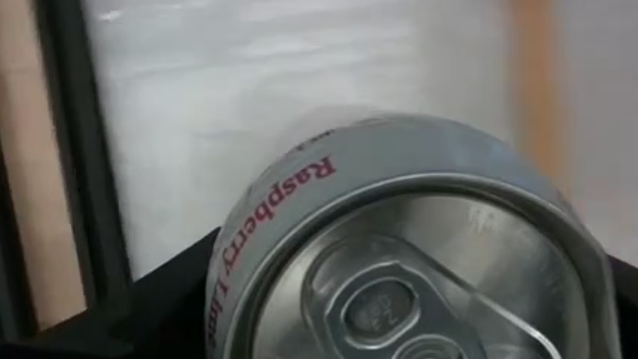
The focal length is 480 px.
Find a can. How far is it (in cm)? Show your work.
Location: (410, 300)
Endpoints: (209, 270), (609, 270)
Span in pixels = 609 - 209 = 400 px
True span ≈ 6.3 cm
Depth = focal length × true span / span in pixels = 480 × 6.3 / 400 = 7.6 cm
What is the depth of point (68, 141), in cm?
24.7
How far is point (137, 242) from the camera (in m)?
0.27
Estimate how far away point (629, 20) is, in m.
0.30
